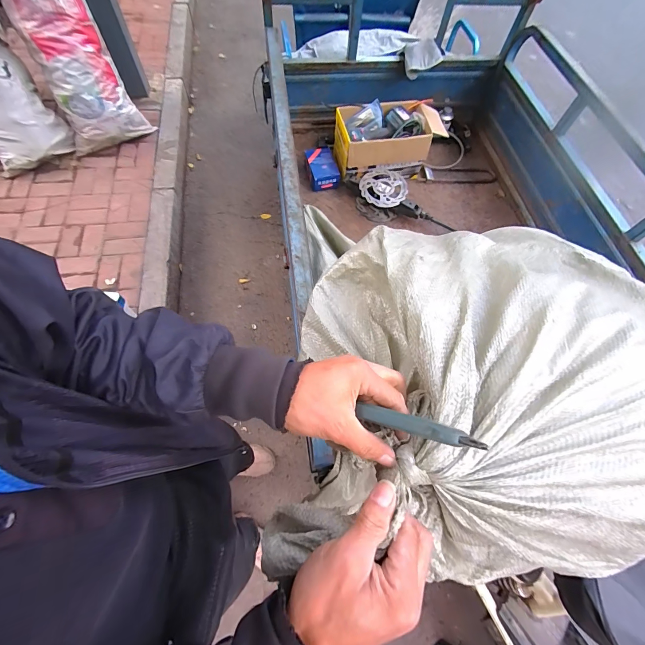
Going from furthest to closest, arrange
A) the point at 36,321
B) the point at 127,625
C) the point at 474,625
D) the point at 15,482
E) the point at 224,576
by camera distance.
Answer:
the point at 474,625, the point at 224,576, the point at 127,625, the point at 36,321, the point at 15,482

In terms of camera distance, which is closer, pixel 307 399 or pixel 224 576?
pixel 307 399

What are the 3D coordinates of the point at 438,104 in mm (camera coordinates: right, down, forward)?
(478, -902, 1330)

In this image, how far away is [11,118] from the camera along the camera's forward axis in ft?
4.587

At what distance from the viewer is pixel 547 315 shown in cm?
34.8

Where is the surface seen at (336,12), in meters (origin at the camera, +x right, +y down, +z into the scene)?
(0.071, -1.527, 1.582)

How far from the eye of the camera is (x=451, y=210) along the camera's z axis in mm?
1264

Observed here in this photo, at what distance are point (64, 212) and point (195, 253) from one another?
23.47 inches

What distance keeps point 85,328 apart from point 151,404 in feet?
0.305

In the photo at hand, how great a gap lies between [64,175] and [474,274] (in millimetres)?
2026

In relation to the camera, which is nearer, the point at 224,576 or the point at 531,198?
the point at 224,576

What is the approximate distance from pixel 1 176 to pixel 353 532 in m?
2.236

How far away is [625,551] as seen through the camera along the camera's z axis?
0.313 meters

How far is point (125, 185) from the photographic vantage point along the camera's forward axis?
5.440ft

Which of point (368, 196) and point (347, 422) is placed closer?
point (347, 422)

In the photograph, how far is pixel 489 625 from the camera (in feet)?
3.022

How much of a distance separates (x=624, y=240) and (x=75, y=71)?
6.993 ft

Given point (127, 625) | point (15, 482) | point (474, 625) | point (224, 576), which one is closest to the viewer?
point (15, 482)

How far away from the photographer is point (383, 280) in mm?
426

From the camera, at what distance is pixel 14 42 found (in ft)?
5.605

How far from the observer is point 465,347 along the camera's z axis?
1.035ft

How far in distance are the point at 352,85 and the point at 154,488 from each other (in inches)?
59.37

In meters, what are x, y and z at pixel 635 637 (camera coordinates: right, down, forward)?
(0.570, 0.572, 0.584)
